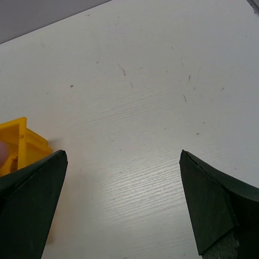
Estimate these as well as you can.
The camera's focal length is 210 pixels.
distance from camera to the surface at (120, 66):
42.8 cm
depth margin the surface at (129, 87) over the surface at (136, 206):
9.1 cm
the surface at (20, 225) to the surface at (129, 87) straight line:
33.8 cm
greater camera distance (the surface at (20, 225), the surface at (227, 87)):
the surface at (227, 87)
distance camera to the surface at (215, 55):
38.5 cm
